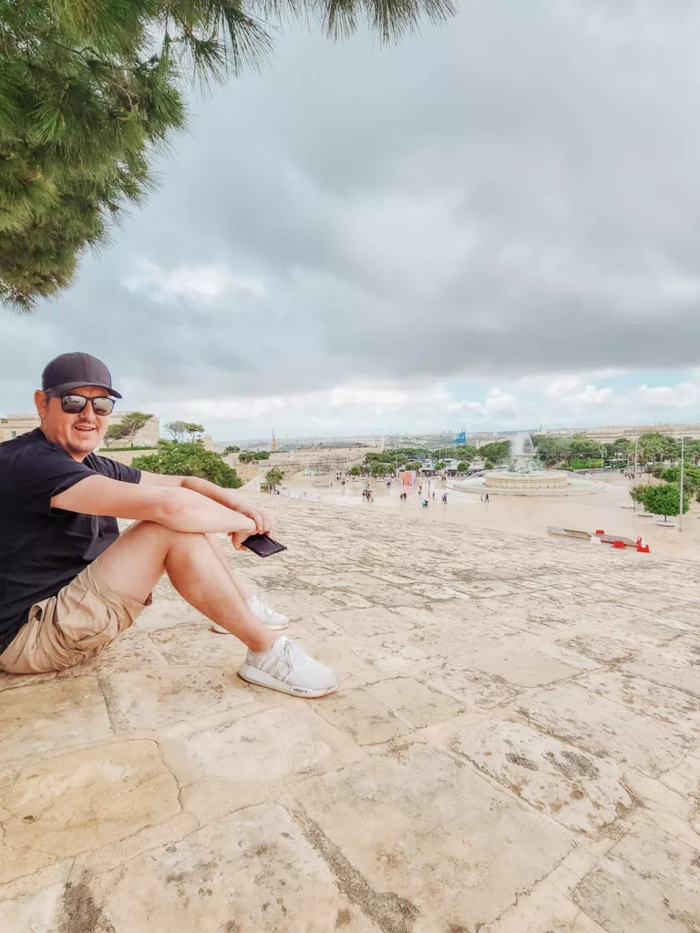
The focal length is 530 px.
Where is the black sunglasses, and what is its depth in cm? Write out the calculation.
Location: (83, 400)
Endpoints: (61, 403), (113, 404)
Size in the image = √((113 − 61)² + (404 − 403)²) = 52 px
Actual size ≈ 14.7 cm
Distance from the camera = focal length × actual size ÷ size in the image = 530 × 14.7 ÷ 52 = 149.8 cm
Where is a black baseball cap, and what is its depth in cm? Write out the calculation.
Location: (76, 374)
Endpoints: (41, 374), (110, 375)
Size in the image = √((110 − 41)² + (375 − 374)²) = 69 px
Actual size ≈ 19.4 cm
Distance from the camera = focal length × actual size ÷ size in the image = 530 × 19.4 ÷ 69 = 149.0 cm
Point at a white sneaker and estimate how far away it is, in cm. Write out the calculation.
Location: (288, 671)
Endpoints: (244, 661), (337, 682)
Size in the image = √((337 − 244)² + (682 − 661)²) = 95 px
Actual size ≈ 26.1 cm
Distance from the camera = focal length × actual size ÷ size in the image = 530 × 26.1 ÷ 95 = 145.6 cm
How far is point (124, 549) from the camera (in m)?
1.410
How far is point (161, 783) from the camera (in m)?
1.102
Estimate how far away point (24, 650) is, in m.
1.392
